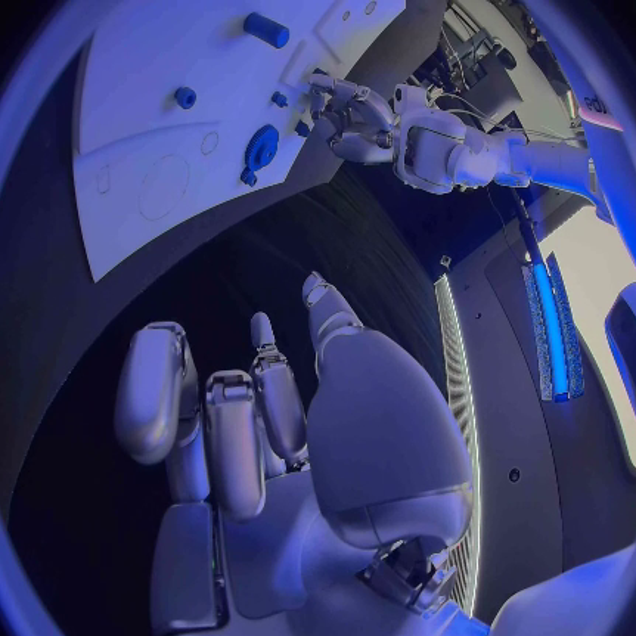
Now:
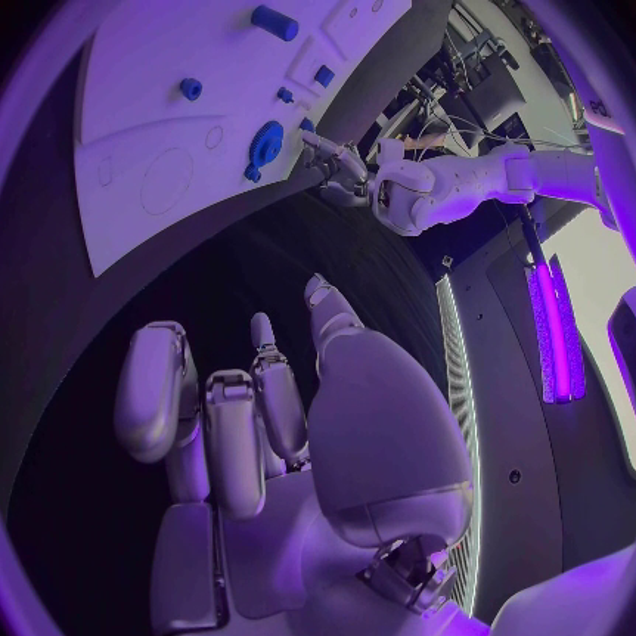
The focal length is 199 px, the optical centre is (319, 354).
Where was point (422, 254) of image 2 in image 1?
[421, 254]
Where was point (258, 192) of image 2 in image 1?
[255, 195]
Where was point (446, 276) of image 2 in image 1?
[444, 276]
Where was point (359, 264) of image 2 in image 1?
[357, 265]
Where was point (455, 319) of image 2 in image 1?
[453, 317]
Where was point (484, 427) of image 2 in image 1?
[484, 426]
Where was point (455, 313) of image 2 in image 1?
[453, 312]
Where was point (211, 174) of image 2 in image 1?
[208, 179]
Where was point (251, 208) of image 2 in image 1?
[248, 211]
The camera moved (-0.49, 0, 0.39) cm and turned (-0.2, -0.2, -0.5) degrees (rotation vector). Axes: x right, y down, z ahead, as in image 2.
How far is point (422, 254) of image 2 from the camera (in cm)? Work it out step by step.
In image 1: (421, 254)
Lens distortion: too large to triangulate
Depth ≈ 245.4 cm
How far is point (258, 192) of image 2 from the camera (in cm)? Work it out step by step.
In image 1: (255, 195)
Lens distortion: too large to triangulate
Depth ≈ 34.5 cm
